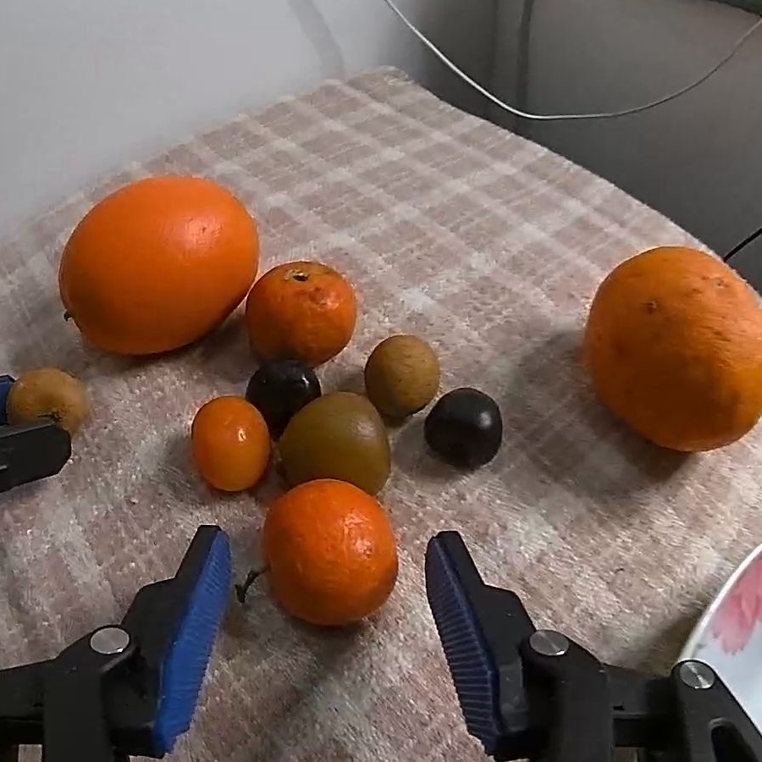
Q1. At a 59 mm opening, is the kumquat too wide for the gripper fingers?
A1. No

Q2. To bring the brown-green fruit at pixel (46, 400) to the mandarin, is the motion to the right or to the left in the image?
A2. Right

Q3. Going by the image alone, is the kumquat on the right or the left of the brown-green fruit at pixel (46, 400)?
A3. Right

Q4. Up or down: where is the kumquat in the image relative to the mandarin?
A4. Down

